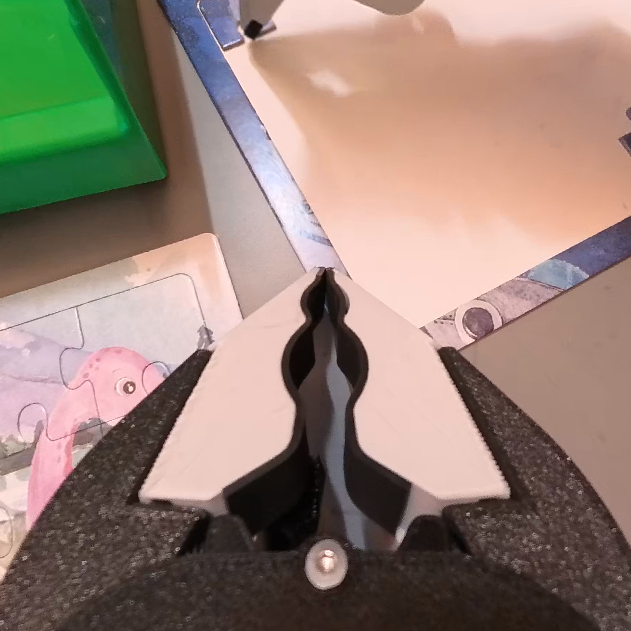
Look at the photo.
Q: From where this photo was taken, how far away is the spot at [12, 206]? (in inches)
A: It's about 5.3 inches away.
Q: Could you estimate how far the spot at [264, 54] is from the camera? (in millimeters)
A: Somewhere near 179 millimeters.
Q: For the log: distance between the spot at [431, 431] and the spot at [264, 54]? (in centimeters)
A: About 18.2 centimeters.
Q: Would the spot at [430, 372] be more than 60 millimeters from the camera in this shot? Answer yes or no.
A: yes
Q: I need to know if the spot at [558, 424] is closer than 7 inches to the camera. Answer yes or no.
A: yes
